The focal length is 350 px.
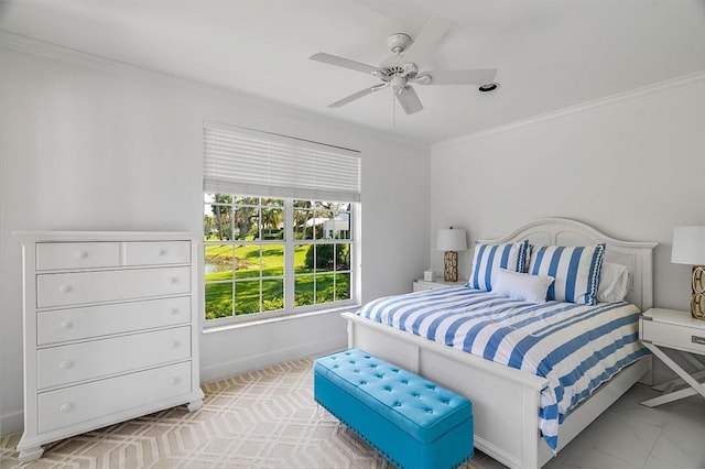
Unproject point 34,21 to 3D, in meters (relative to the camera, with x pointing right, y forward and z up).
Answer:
(-1.95, 2.12, 1.31)

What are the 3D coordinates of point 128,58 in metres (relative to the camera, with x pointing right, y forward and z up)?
(-1.66, 2.56, 1.30)

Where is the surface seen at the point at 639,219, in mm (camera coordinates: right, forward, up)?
(2571, 3094, 133)

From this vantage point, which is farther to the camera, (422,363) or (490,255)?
(490,255)

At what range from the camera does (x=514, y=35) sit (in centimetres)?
221

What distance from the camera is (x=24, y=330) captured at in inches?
77.5

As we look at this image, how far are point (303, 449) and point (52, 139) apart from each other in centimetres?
269

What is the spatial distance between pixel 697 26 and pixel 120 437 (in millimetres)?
4479

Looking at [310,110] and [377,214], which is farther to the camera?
[377,214]

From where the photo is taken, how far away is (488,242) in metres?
4.10

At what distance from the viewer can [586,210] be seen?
3414 mm

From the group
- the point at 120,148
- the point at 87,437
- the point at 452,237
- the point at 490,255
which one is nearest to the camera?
the point at 87,437

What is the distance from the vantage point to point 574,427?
2.00 metres

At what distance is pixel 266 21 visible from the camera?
208 centimetres

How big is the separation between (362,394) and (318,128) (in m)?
2.77

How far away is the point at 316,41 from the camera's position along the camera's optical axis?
2293 millimetres

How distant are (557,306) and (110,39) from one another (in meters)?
3.75

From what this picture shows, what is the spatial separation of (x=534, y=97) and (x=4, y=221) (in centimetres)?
425

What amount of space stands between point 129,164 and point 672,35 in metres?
3.90

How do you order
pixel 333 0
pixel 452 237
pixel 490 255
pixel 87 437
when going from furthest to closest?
pixel 452 237 > pixel 490 255 > pixel 87 437 > pixel 333 0

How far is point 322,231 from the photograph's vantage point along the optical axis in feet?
13.0

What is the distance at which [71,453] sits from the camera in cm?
209

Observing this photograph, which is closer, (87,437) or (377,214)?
(87,437)
